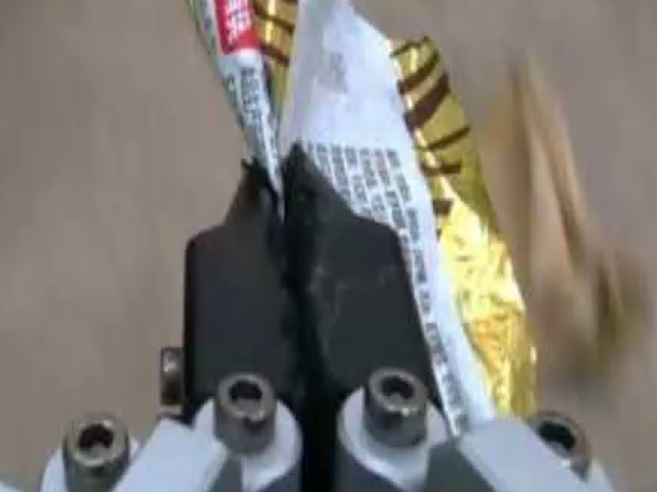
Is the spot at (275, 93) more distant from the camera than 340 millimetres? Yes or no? No
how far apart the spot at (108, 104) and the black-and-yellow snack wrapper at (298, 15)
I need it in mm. Approximately 362 millimetres
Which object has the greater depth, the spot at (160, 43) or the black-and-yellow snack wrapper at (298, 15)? The spot at (160, 43)
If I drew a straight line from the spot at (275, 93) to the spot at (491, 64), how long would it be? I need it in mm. Approximately 552 millimetres
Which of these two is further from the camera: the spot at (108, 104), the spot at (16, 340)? The spot at (108, 104)
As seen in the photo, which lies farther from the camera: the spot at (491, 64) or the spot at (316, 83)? The spot at (491, 64)
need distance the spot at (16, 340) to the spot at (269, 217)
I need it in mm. Approximately 282 millimetres
